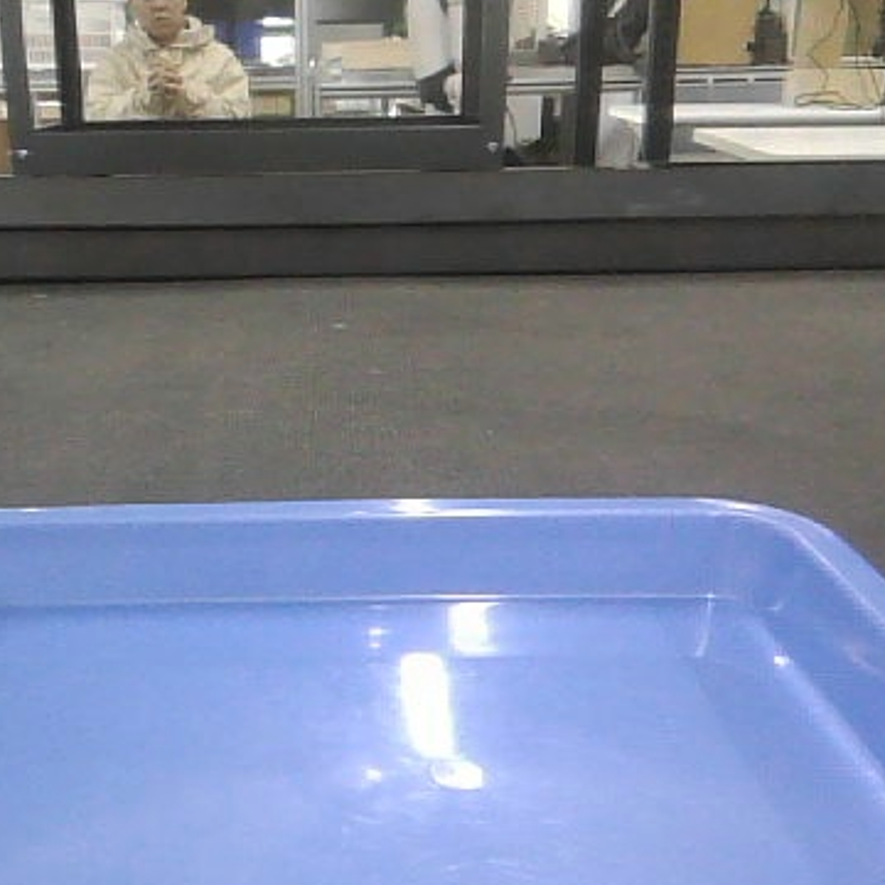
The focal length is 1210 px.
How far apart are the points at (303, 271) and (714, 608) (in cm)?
63.9
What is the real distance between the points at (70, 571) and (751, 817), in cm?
23.9
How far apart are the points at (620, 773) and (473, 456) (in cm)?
28.1
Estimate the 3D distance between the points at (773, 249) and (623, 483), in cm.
51.9
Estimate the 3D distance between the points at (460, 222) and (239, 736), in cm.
71.2
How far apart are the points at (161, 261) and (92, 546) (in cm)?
62.3
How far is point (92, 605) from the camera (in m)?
0.429
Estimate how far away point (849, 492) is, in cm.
53.6
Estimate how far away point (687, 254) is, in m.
0.973
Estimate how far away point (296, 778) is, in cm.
33.1
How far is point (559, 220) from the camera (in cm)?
96.2
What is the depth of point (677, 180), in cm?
94.5
